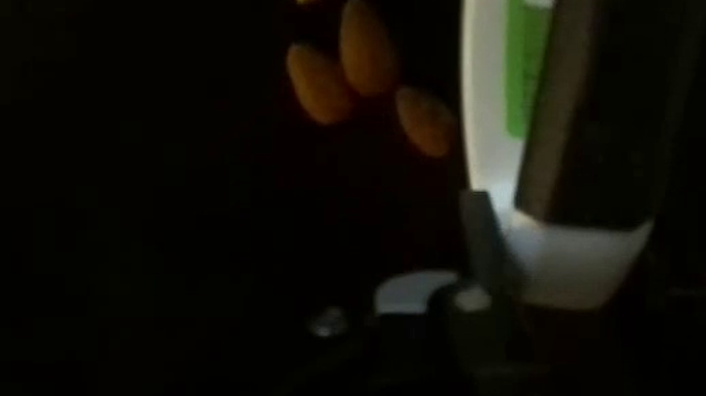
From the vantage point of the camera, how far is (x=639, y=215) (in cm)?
13.1

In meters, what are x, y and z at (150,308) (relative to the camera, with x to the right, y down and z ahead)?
(-0.047, 0.026, 0.235)

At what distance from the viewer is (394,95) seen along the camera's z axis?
21.0cm

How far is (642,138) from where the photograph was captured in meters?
0.123

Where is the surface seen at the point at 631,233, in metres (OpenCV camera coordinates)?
(0.037, 0.005, 0.133)

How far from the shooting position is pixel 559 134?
0.410 ft

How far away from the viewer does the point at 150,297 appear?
23.4 cm

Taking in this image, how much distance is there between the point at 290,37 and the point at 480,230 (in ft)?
0.235

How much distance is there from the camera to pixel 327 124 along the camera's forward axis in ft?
0.703

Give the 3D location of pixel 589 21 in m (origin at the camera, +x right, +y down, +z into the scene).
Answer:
(0.027, -0.020, 0.114)

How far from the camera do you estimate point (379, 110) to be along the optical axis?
21.2 centimetres

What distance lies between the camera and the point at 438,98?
0.693ft

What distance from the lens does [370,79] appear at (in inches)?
8.06
